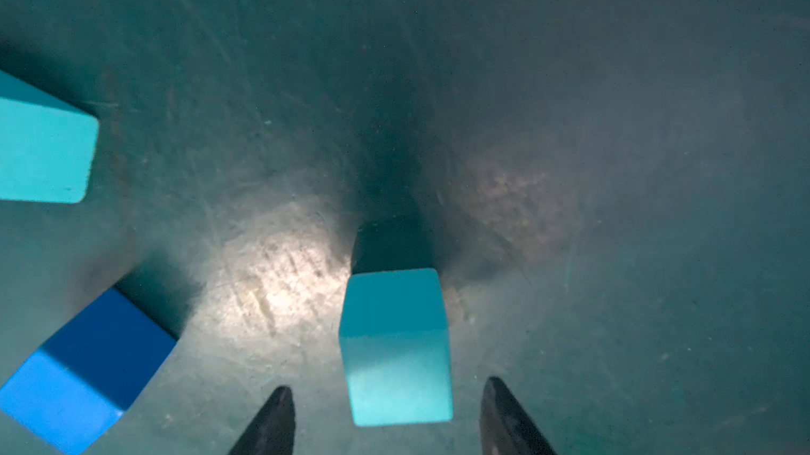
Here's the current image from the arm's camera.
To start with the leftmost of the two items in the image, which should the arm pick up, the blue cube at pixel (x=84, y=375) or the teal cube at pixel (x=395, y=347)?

the blue cube

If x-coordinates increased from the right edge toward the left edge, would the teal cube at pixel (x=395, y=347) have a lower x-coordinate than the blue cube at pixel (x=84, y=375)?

yes

